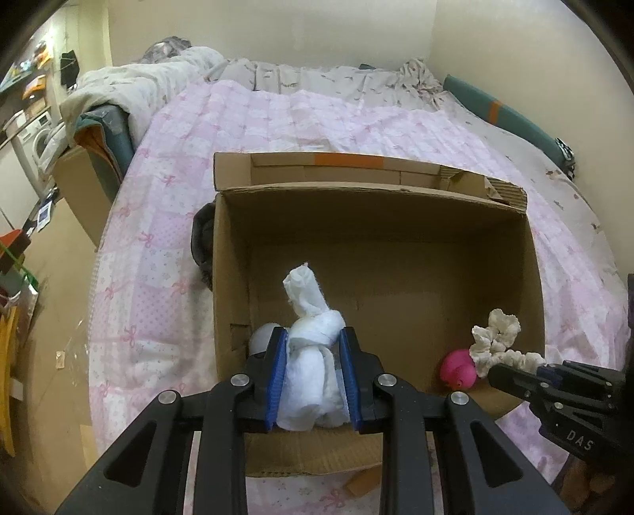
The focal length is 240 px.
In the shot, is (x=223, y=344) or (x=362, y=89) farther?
(x=362, y=89)

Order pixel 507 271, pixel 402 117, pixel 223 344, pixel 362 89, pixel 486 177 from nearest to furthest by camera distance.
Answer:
pixel 223 344 → pixel 507 271 → pixel 486 177 → pixel 402 117 → pixel 362 89

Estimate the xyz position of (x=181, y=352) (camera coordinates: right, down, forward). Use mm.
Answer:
(-140, 87, 220)

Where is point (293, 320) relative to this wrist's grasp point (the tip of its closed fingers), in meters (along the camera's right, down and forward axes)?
(-0.019, 0.013, 0.095)

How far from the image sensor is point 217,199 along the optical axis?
0.140m

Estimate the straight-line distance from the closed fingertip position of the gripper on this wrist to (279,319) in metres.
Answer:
0.101

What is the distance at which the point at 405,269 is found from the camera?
0.250 m

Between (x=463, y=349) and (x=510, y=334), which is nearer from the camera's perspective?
(x=510, y=334)

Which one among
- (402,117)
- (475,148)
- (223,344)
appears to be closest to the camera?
(223,344)

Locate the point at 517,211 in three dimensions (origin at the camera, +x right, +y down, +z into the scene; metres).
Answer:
(0.196, -0.056, 0.170)

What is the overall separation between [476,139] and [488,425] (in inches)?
36.80

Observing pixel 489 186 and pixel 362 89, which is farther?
pixel 362 89

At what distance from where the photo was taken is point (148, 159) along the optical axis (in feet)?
1.064

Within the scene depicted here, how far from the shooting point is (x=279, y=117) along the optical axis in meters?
0.567

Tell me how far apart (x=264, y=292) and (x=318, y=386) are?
0.475 feet

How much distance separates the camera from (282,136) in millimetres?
505

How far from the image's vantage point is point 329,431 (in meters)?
0.170

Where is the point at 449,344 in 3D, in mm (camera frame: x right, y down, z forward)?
(151, 83, 234)

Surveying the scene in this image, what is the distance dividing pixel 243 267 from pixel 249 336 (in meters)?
0.060

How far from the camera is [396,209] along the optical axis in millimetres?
178

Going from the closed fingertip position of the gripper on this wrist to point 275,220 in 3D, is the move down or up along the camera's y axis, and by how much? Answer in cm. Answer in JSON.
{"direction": "up", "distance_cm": 7.3}

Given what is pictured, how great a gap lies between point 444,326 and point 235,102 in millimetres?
719

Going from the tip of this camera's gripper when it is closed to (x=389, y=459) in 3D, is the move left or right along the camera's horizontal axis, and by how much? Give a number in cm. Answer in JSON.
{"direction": "right", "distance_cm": 2.0}

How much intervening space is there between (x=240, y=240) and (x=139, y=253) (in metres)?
0.167

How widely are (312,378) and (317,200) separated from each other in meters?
0.112

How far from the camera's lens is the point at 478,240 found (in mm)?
247

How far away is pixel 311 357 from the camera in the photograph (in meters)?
0.106
